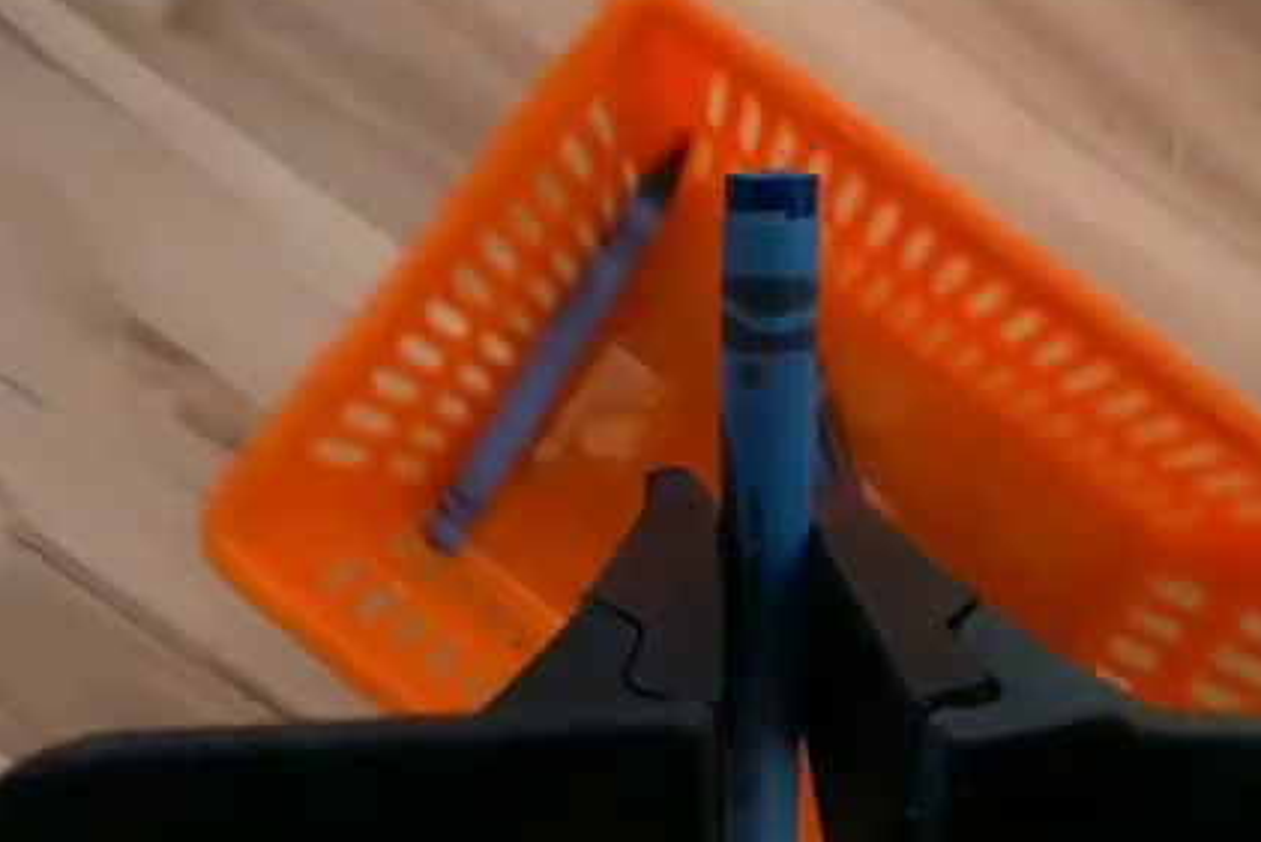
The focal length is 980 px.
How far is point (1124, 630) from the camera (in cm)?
18.6
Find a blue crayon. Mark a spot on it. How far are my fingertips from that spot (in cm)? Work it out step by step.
Where the fingertips would meet: pixel (779, 519), depth: about 10.9 cm
Blue crayon: pixel (507, 432), depth: about 19.3 cm
Ahead = object depth - fingertip depth = 19.3 - 10.9 = 8.4 cm
Right of the fingertips: about -4.6 cm
Down from the fingertips: about -0.3 cm
Straight-line distance = sqrt(ahead^2 + right^2 + down^2) = sqrt(8.4^2 + (-4.6)^2 + (-0.3)^2) = 9.6 cm
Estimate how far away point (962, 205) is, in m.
0.147
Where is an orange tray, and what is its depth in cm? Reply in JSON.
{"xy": [1088, 477], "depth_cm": 18.9}
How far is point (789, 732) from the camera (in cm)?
8.7
